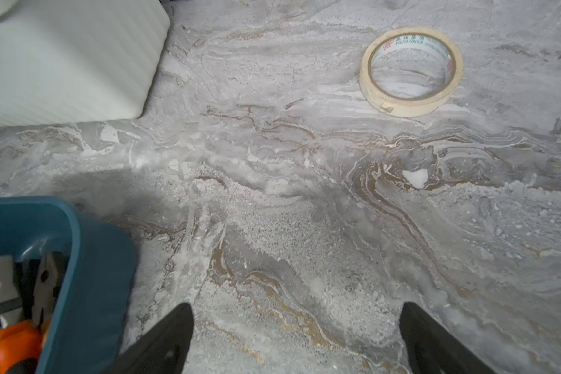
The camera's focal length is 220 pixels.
What planar move lines the claw up with the tape roll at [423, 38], no forward motion, in centimetres? Just the number. Count right and up as positive.
[13.3, 12.1]
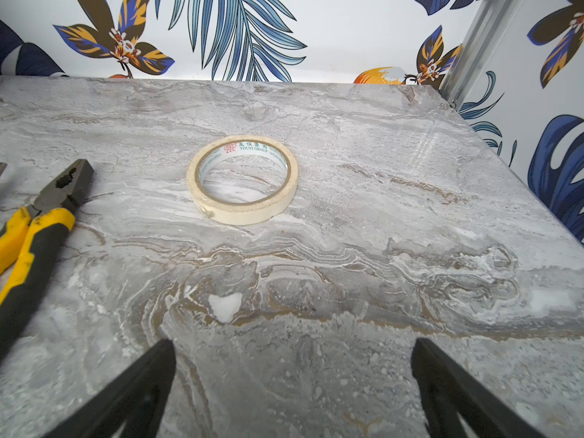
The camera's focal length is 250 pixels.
What planar move lines the claw up with the tape roll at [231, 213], no forward motion, in centimetres? Just the number. Use signs: + is right and up.
[-5.3, 0.3]
